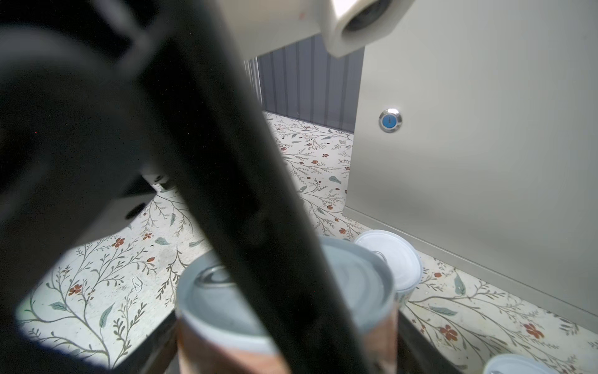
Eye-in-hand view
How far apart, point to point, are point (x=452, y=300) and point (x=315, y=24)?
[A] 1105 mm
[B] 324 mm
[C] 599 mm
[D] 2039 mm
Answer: B
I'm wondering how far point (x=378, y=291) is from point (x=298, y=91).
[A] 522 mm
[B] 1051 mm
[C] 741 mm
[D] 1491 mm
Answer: C
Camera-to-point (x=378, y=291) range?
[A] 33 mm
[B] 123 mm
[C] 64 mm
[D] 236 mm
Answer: C
